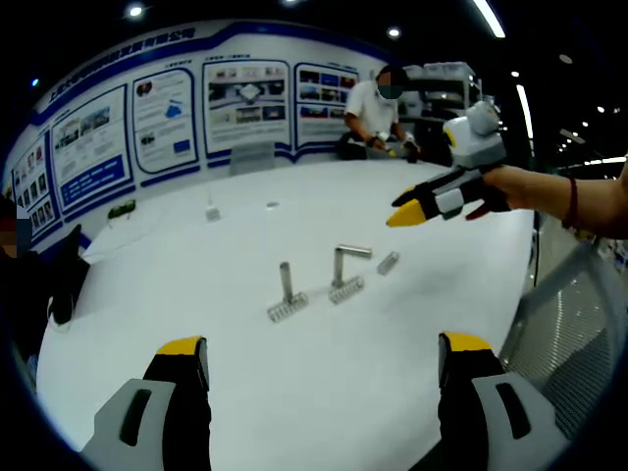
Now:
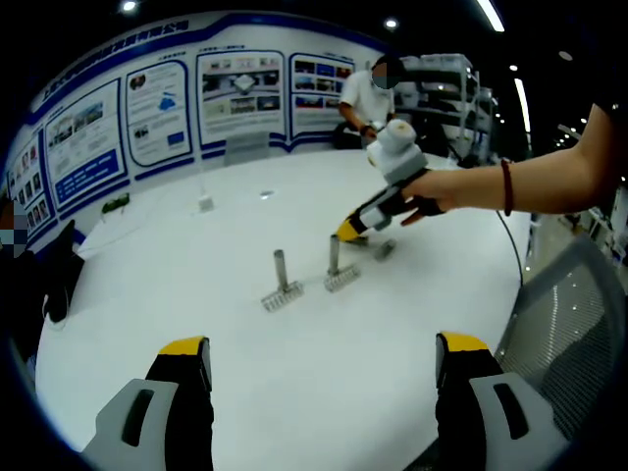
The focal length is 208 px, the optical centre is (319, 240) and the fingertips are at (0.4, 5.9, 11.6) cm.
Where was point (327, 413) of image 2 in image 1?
[329, 419]
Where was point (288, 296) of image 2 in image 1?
[293, 307]
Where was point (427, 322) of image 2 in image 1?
[429, 332]
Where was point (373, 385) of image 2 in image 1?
[376, 393]
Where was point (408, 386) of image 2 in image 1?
[412, 394]
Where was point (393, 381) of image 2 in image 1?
[397, 389]
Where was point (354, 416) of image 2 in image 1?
[357, 422]
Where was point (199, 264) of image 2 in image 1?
[205, 273]
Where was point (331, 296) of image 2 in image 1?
[335, 308]
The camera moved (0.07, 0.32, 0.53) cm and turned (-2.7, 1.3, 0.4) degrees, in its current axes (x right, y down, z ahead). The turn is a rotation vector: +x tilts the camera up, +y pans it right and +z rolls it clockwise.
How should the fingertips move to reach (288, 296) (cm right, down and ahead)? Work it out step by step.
Match in image 1: (293, 307)
Lens distortion: small
With the camera's turn undone = (293, 307) rotated by (2.7, -1.3, -0.4) degrees = (289, 297)
Disparity in x = 289 - 288 = 1 px, too small to triangulate
Depth by eye ≈ 24.6 cm
Right of the camera ≈ -3.8 cm
Down from the camera ≈ 6.8 cm
From the fingertips = (right, down, depth) - fingertips = (-3.8, 6.8, 24.6) - (0.4, 5.9, 11.6) = (-4.2, 0.9, 13.0) cm
Is that point where the fingertips would close? no
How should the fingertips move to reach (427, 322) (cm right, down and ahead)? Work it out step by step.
Match in image 1: (429, 332)
Lens distortion: too large to triangulate
Depth by eye ≈ 20.4 cm
Right of the camera ≈ 12.5 cm
Down from the camera ≈ 9.4 cm
From the fingertips = (right, down, depth) - fingertips = (12.5, 9.4, 20.4) - (0.4, 5.9, 11.6) = (12.1, 3.5, 8.8) cm
Is that point where the fingertips would close? no
